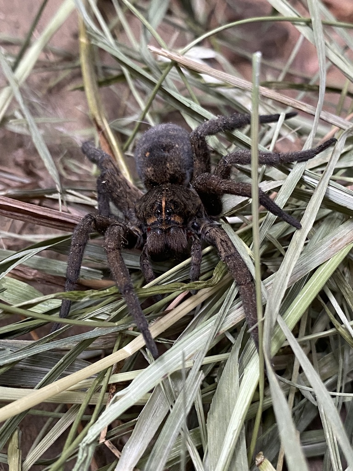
[request] What's the spider at (174, 209)'s width?
[reply] 5.8 centimeters
